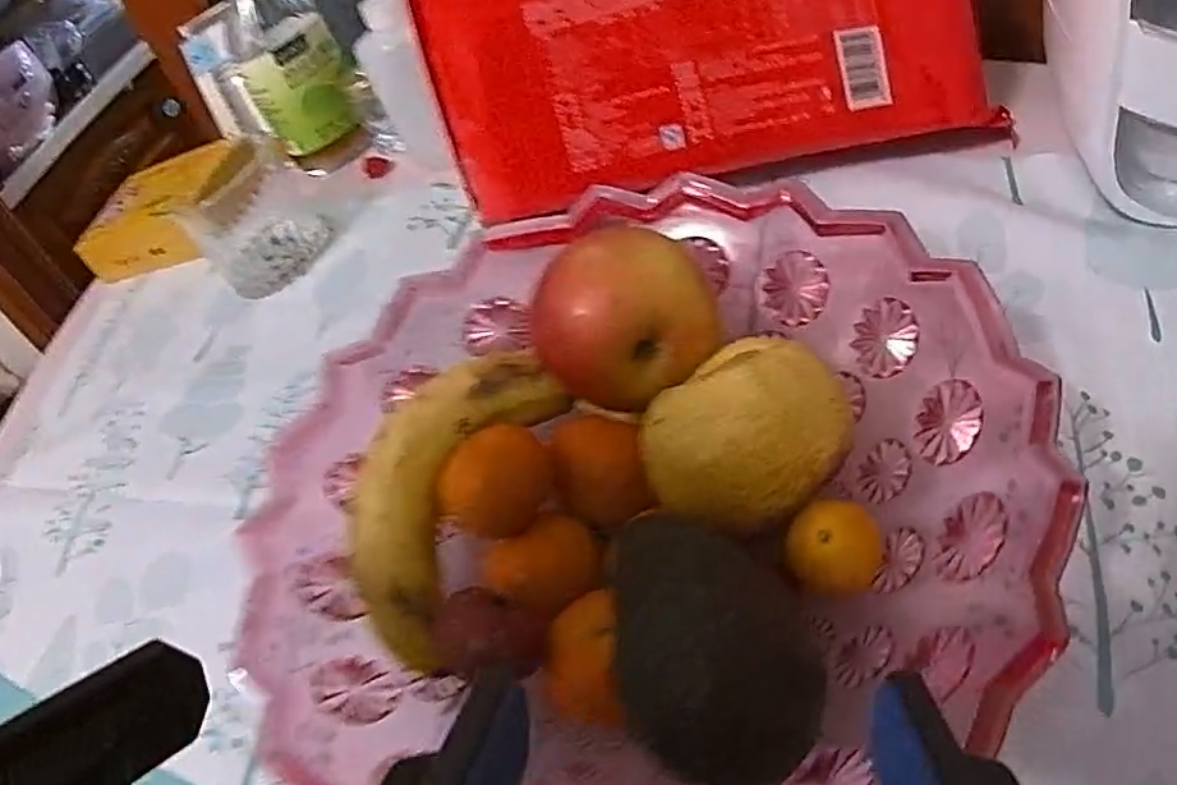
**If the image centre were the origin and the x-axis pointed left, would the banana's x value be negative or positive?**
positive

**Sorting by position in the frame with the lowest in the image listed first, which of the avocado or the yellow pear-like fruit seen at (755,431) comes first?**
the avocado

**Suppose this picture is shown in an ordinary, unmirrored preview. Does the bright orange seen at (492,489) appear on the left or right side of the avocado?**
left

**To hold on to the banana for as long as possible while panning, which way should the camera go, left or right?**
left

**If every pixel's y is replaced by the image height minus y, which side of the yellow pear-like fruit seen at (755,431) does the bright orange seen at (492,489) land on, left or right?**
left

